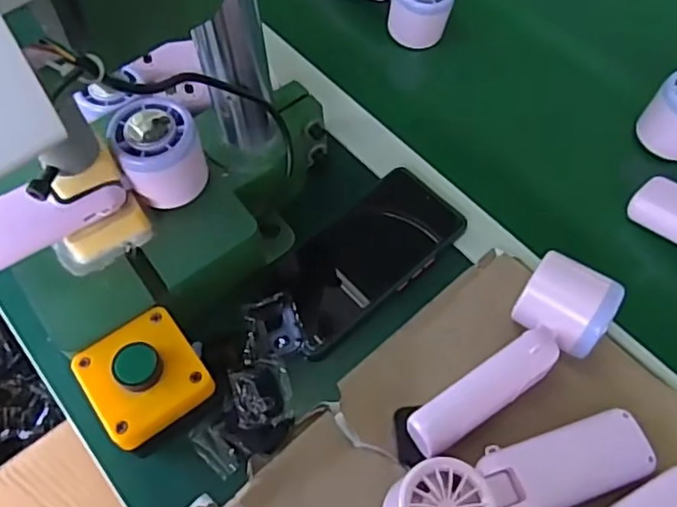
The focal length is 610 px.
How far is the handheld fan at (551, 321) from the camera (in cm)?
39.8
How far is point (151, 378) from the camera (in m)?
0.373
